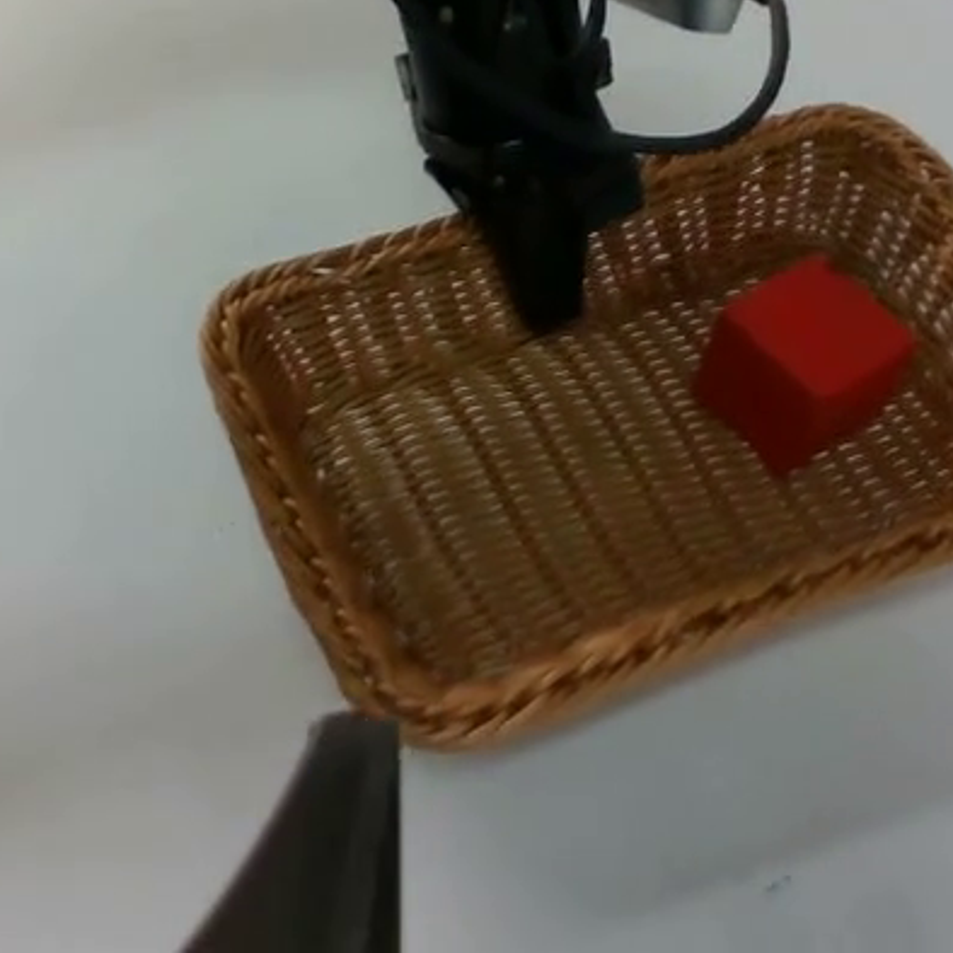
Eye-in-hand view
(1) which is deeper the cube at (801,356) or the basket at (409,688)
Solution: the cube
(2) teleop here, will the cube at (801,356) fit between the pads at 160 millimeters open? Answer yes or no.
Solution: yes
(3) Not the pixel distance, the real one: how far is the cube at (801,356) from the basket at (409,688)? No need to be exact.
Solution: 8 inches
